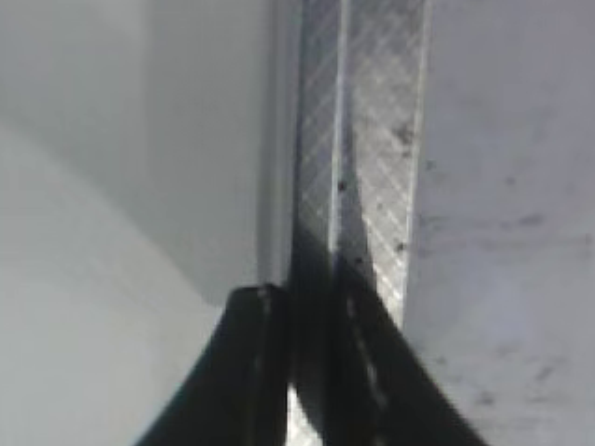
Input: Taking depth into account, what's the distance between the spot at (181, 94) and the spot at (267, 116)? Reply in plain English.
Output: Straight line: 0.011 meters.
Input: At what distance from the camera does the spot at (336, 73) appear? Reply in plain English.
Output: Its depth is about 0.111 meters.
Input: Of the spot at (181, 94) and the spot at (166, 389), which has the smaller depth? Reply in plain English.
Output: The spot at (181, 94) is nearer.
Input: Please compute the straight-line distance between the spot at (336, 73) and the spot at (103, 161). Reply in plain English.
Output: 0.031 meters or so.
Input: How far from the camera would you say the spot at (103, 161) is? Reply in plain English.
Output: Around 0.115 meters.
